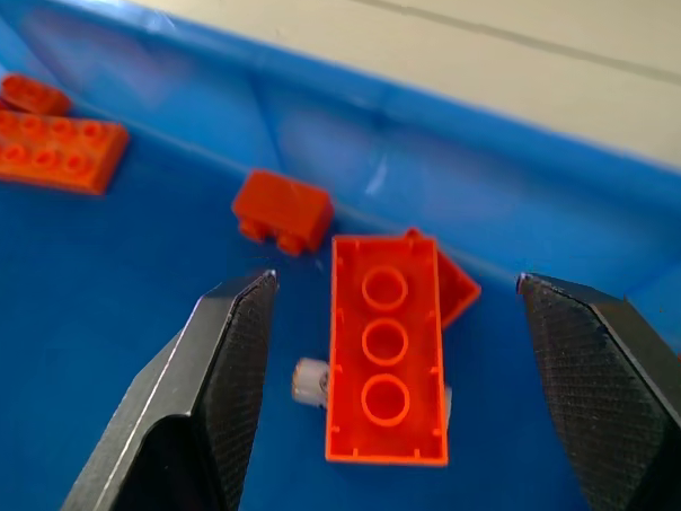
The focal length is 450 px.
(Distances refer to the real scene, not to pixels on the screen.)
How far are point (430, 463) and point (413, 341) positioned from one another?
0.105 feet

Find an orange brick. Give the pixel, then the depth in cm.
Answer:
(385,349), 12.8 cm

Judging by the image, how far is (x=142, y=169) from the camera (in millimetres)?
200

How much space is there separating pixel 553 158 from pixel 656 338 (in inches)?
2.20

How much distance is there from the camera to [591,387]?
7.2 centimetres

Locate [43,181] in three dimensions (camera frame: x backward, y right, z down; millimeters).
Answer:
(-194, -133, -33)

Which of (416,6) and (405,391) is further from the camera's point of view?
(416,6)

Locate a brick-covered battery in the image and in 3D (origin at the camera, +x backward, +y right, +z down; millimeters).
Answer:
[308, 385], at (-134, -10, 39)

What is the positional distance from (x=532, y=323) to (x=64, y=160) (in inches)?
7.80

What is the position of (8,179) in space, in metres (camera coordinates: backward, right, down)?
(-0.201, -0.154, -0.035)

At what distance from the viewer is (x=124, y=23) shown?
0.143 metres

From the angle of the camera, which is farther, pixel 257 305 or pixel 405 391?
pixel 405 391

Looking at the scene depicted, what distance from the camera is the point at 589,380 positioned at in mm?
73

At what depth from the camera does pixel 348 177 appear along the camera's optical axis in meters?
0.162

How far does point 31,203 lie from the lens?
0.198 metres

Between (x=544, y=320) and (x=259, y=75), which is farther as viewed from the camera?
(x=259, y=75)

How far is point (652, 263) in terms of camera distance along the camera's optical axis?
125mm

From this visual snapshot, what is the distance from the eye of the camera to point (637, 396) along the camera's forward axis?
0.062m

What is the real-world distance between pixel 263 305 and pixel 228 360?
0.074ft
